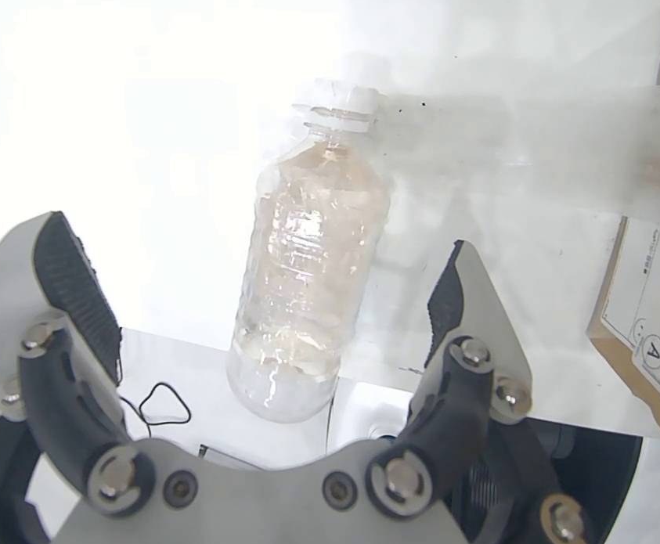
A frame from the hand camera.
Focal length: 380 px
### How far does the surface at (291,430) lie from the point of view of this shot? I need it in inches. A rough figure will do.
Close to 44 in.

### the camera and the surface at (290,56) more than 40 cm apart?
no

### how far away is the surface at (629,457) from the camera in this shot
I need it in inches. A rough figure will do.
Estimated at 25 in.

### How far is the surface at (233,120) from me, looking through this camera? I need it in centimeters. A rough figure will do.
About 21 cm from the camera.

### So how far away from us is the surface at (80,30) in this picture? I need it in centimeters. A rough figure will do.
That's 19 cm.

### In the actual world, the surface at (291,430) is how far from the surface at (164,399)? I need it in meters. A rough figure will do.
They're about 0.40 m apart.

